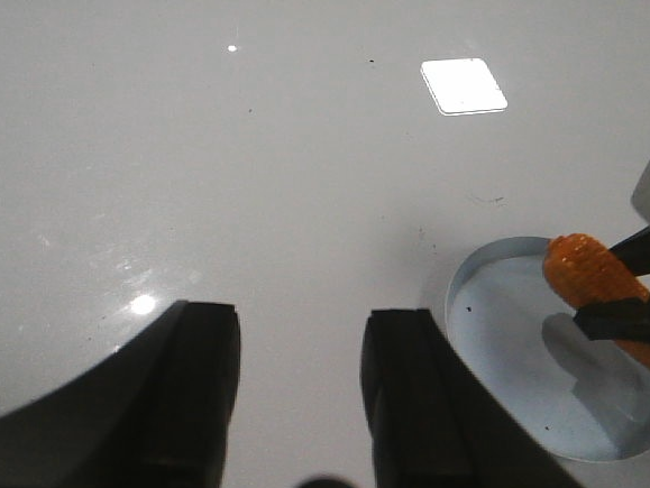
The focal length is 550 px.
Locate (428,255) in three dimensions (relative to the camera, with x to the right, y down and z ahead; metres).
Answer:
(0.091, 0.010, 0.489)

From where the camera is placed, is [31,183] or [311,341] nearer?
[311,341]

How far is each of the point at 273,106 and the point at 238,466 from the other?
353mm

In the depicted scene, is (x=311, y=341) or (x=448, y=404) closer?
(x=448, y=404)

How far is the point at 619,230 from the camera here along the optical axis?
533mm

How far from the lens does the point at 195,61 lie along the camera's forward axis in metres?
0.597

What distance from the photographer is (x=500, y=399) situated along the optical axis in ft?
1.385

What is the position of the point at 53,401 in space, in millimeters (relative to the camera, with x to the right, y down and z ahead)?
(-38, 22, 78)

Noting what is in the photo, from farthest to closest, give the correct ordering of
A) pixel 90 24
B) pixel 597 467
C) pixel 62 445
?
pixel 90 24, pixel 597 467, pixel 62 445

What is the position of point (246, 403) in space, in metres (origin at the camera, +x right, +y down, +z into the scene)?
(-0.056, 0.113, 0.396)

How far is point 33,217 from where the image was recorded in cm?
45.9

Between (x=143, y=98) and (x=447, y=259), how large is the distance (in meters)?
0.342

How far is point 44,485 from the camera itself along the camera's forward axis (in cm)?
6.0

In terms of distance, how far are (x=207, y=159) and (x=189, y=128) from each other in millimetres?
45

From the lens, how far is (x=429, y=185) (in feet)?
1.757

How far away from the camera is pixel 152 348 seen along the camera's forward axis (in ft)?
0.311

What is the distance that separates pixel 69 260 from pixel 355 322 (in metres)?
0.234

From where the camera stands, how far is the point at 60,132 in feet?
1.685

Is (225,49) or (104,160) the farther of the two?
(225,49)

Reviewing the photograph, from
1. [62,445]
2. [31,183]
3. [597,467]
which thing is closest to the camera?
[62,445]

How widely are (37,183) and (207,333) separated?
1.459 feet

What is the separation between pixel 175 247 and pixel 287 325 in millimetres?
117

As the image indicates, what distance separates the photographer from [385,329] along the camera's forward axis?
4.27 inches
